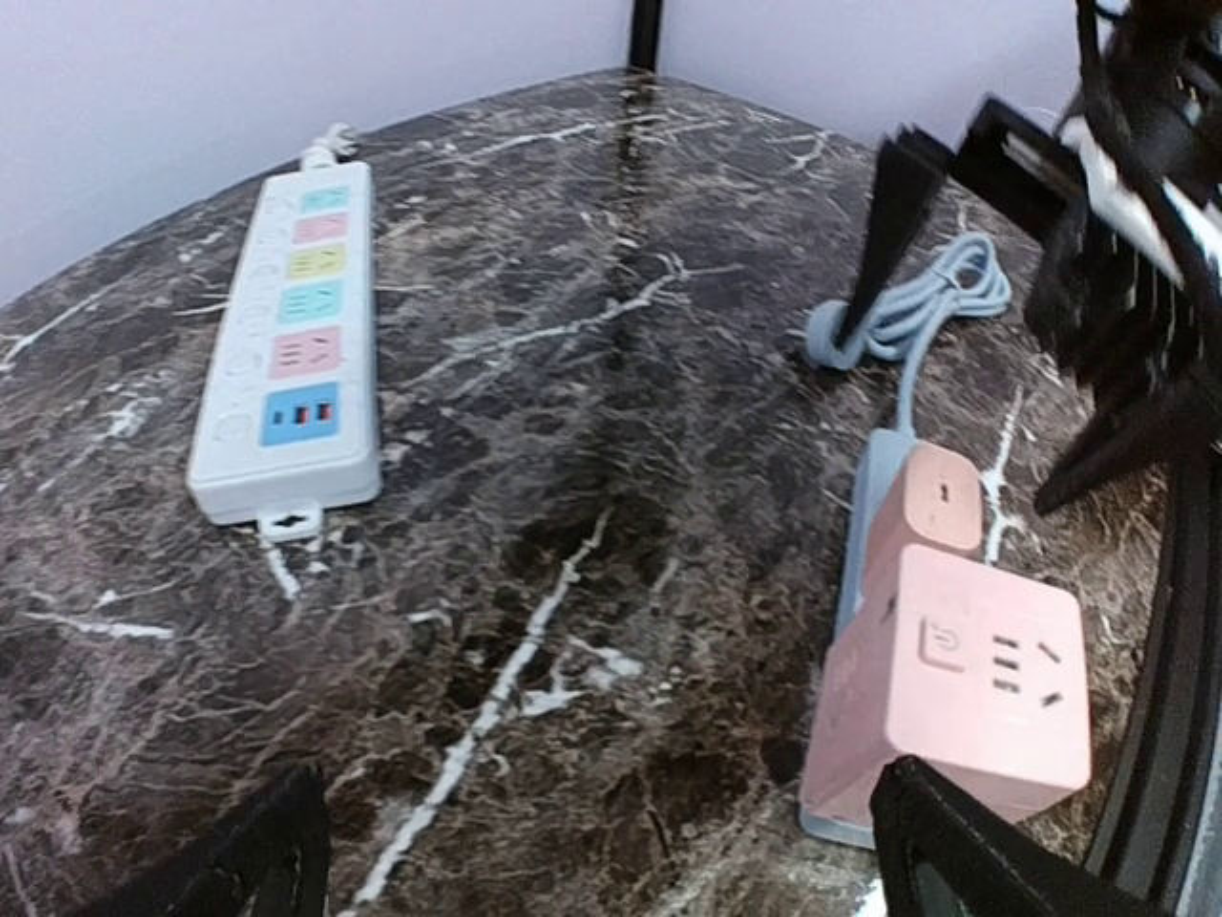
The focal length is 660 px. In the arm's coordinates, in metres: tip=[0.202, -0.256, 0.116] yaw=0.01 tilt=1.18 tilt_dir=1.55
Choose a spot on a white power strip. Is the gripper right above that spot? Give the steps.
White power strip: at (287, 344)
Where the gripper would land: (581, 884)
Gap right in the picture ≈ -0.143 m
Gap up in the picture ≈ 0.210 m
Picture right, in the arm's axes = (cos(yaw), sin(yaw)) = (cos(0.01), sin(0.01)) = (1.000, 0.010)
Picture up, in the arm's axes = (-sin(yaw), cos(yaw)) = (-0.010, 1.000)
Move = gap right · picture right + gap up · picture up = -0.143 · (1.000, 0.010) + 0.210 · (-0.010, 1.000) = (-0.145, 0.209) m
Target = tip + move = (0.202, -0.256) + (-0.145, 0.209) = (0.057, -0.047) m
Length of the move = √((-0.145)² + 0.209²) = 0.254 m
Lined up (within 0.02 m)? 0.254 ≥ 0.02, so no
